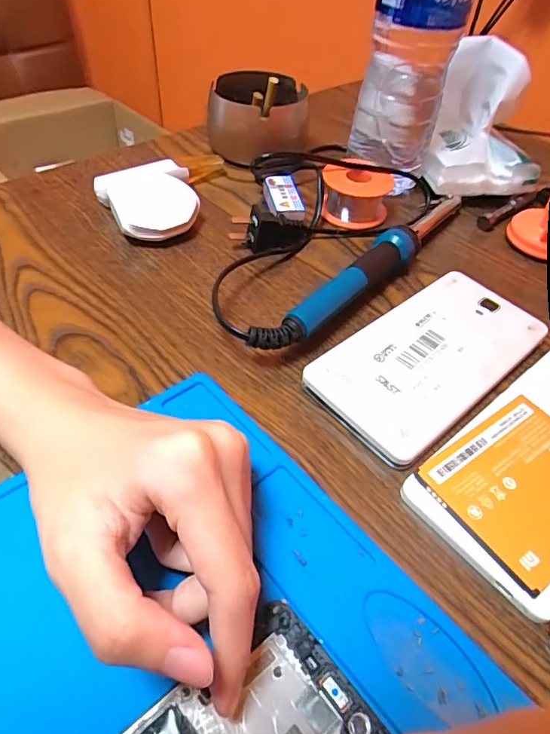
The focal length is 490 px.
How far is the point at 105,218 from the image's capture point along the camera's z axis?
1.154 feet

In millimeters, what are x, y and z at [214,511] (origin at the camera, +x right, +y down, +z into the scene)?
(-18, 42, 143)

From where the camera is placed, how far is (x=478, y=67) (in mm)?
393

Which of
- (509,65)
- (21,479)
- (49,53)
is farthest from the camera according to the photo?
(49,53)

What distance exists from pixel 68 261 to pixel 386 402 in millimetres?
223

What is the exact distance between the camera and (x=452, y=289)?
306 millimetres

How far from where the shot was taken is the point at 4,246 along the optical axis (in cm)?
32.5

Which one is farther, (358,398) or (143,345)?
(143,345)

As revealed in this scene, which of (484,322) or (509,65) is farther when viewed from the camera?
(509,65)

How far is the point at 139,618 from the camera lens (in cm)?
13.0

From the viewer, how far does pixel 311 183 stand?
16.21 inches

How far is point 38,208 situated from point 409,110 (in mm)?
282

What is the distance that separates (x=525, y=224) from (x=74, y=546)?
0.365 metres

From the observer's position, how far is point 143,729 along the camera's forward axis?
0.155 meters

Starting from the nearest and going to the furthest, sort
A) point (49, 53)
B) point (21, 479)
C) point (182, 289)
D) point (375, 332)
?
point (21, 479) < point (375, 332) < point (182, 289) < point (49, 53)

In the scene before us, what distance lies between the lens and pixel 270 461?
0.229 m

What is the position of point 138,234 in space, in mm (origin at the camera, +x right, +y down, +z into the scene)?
(-91, -88, 324)

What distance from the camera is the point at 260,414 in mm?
247

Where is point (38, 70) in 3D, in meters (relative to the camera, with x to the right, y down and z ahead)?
(-0.476, -0.598, 0.987)

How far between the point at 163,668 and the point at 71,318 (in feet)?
0.683

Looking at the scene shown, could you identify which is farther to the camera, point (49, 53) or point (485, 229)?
point (49, 53)

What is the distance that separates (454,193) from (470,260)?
68mm

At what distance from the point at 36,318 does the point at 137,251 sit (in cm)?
8.3
